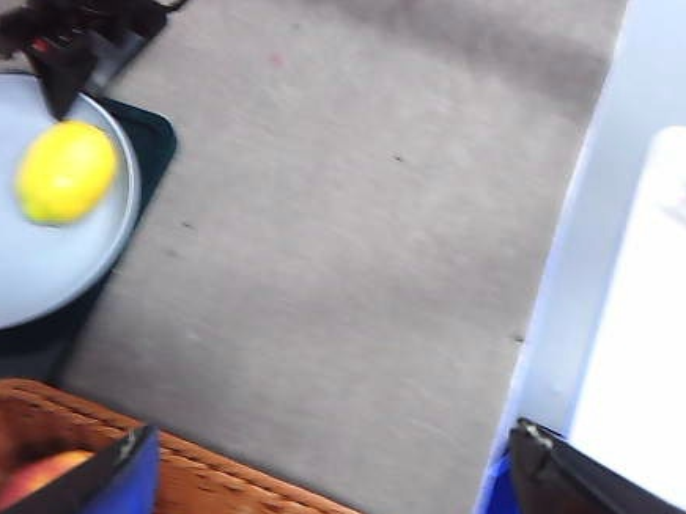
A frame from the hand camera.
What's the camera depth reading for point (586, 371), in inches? About 19 inches.
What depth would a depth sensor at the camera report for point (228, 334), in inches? About 19 inches.
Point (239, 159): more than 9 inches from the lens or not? Yep.
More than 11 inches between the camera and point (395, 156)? Yep.
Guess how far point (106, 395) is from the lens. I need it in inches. About 18 inches.
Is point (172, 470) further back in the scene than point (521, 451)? Yep.
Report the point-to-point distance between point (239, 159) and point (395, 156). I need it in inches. About 5 inches.
